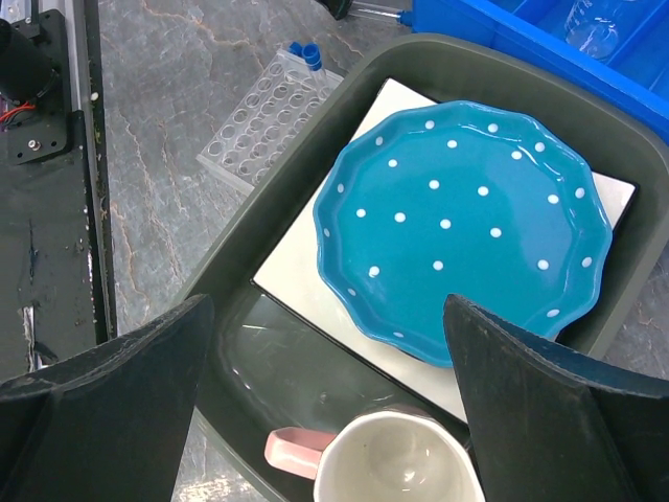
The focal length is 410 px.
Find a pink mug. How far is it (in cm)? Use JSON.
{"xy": [404, 460], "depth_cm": 29.6}
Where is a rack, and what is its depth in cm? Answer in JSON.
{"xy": [261, 136], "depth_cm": 36.4}
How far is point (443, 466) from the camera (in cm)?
26.9
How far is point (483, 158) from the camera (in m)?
0.308
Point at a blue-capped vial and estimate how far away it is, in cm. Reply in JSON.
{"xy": [310, 54], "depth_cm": 31.8}
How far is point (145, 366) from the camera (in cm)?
9.7
